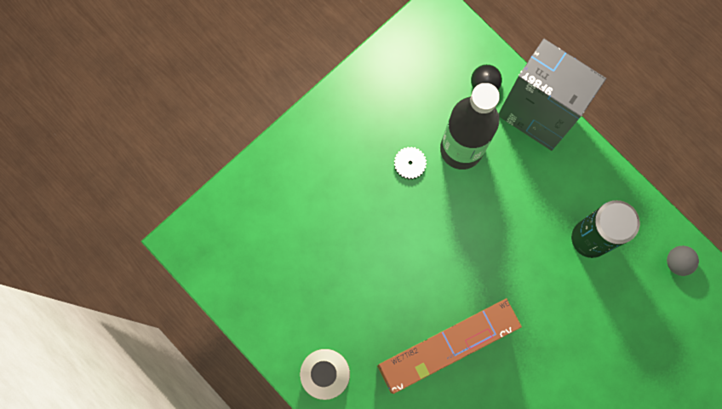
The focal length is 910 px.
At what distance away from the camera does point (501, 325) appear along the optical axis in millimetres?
1107

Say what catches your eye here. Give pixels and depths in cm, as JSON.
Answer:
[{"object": "bottle", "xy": [471, 128], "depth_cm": 107.9}, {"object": "box", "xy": [449, 346], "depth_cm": 110.2}]

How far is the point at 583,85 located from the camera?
1.088 metres

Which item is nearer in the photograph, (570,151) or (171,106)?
(570,151)

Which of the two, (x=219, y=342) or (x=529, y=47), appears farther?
(x=529, y=47)

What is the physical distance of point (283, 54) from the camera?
190.5 centimetres

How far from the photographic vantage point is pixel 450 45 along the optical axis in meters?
1.273

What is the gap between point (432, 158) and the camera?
1241mm

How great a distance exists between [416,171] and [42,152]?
0.969 metres

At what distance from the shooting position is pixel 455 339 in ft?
3.622

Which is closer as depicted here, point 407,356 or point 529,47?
point 407,356

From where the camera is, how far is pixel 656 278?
1.212 m

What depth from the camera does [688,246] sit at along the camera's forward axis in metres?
1.193

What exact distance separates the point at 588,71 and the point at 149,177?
3.419 feet

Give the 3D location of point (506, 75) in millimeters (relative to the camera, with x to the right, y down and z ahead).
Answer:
(202, -179, 1265)

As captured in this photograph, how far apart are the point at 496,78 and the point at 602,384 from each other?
16.76 inches

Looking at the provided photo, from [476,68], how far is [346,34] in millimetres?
725

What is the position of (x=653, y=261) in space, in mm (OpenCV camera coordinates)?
(391, 76, 1216)
